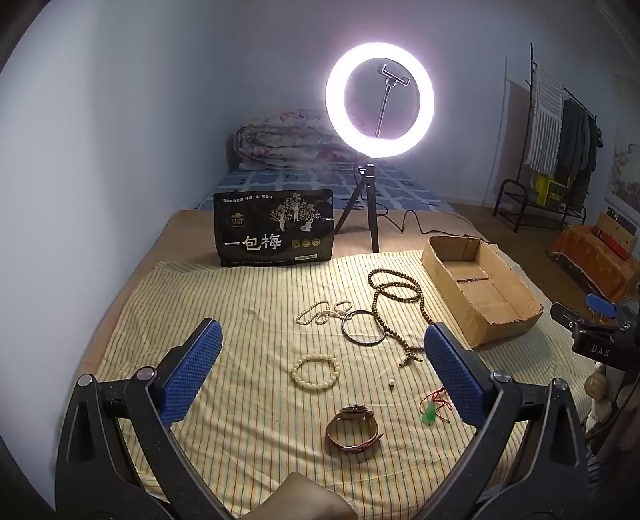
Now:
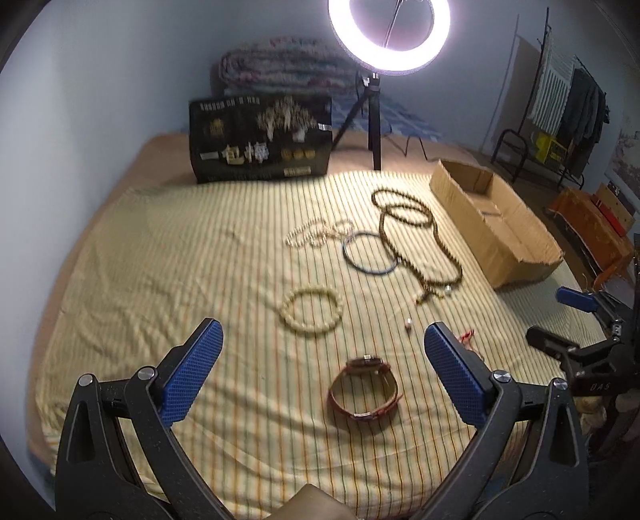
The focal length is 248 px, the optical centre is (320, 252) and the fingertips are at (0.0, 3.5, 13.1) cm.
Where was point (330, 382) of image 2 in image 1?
[327, 424]
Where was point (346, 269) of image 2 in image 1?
[343, 341]
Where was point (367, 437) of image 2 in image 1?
[355, 464]
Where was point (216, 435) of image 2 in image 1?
[239, 460]
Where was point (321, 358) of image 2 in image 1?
[321, 407]
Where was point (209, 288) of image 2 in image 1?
[236, 354]
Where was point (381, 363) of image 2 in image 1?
[366, 411]
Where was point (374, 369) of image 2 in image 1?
[361, 415]
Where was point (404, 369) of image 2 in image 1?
[386, 416]
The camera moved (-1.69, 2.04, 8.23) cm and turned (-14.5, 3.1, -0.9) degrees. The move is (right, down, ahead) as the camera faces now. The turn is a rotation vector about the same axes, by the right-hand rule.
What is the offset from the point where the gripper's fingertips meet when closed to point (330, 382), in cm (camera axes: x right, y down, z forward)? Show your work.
Match in image 1: (327, 424)
Lens distortion: too large to triangulate
Depth by eye ≈ 19.3 cm
Right of the camera ≈ 0.8 cm
Down from the camera ≈ 11.3 cm
From the fingertips = (right, down, depth) - fingertips = (0.8, 11.3, 19.3) - (0.0, 3.5, 13.1) = (0.8, 7.8, 6.2) cm
Between the fingers? no
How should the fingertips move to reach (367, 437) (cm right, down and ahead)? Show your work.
Match in image 1: (355, 464)
Lens distortion: too large to triangulate
Depth by eye ≈ 15.9 cm
Right of the camera ≈ 3.9 cm
Down from the camera ≈ 15.2 cm
From the fingertips = (right, down, depth) - fingertips = (3.9, 15.2, 15.9) - (0.0, 3.5, 13.1) = (3.9, 11.7, 2.8) cm
Between the fingers? no
